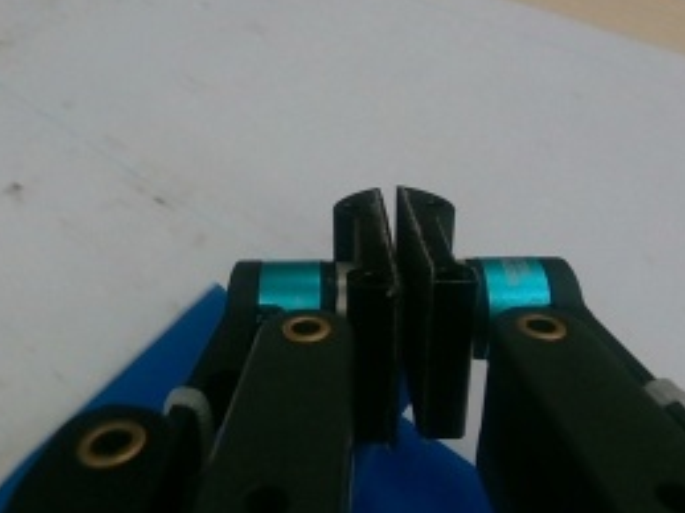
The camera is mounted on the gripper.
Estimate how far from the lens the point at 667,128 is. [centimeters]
25.5
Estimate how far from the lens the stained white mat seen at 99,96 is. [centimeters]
30.1
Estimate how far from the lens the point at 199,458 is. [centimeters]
6.4
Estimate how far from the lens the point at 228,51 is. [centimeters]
31.3
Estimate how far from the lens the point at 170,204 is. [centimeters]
25.5
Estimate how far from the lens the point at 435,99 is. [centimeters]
27.7
